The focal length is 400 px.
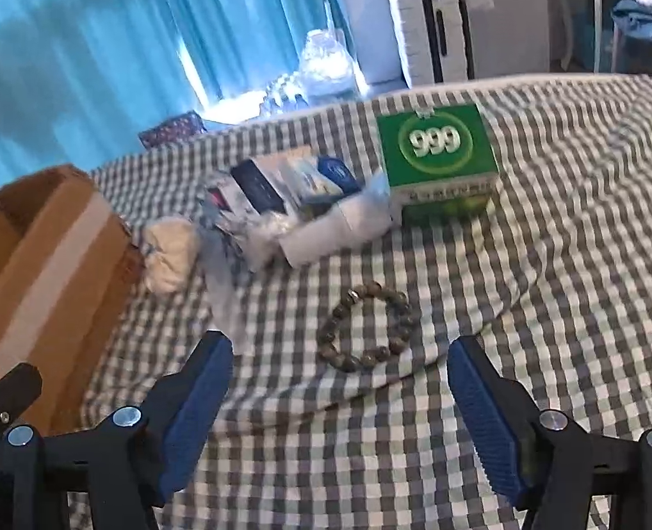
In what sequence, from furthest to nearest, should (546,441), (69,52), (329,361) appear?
(69,52)
(329,361)
(546,441)

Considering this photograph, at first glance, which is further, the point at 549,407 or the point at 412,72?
the point at 412,72

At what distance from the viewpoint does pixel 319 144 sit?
44.8 cm

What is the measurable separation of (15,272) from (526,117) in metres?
0.514

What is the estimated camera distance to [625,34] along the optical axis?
0.989m

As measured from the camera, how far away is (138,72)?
1533 millimetres

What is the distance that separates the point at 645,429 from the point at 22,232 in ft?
2.282

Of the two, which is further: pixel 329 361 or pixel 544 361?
pixel 329 361

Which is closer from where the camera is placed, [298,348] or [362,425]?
[362,425]

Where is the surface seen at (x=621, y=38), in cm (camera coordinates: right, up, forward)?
(122.8, 91.8, 108.6)

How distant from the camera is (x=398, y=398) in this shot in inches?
10.12

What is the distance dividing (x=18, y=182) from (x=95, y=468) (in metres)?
0.461

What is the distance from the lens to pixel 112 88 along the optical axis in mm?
1246

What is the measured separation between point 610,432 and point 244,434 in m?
0.254

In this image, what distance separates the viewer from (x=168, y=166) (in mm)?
509

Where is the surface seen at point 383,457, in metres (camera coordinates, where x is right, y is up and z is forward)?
(0.036, -0.126, 0.233)

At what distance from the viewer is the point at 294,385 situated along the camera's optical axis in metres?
0.285

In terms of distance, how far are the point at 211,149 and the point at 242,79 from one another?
179.8cm

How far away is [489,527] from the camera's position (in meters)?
0.181

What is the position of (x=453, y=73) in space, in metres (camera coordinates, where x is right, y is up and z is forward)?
(0.547, 0.821, 1.497)

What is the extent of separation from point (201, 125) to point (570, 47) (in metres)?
1.945

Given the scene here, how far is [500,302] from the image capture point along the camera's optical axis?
0.277 m

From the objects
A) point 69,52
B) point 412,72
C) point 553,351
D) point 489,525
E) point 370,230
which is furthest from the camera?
point 412,72
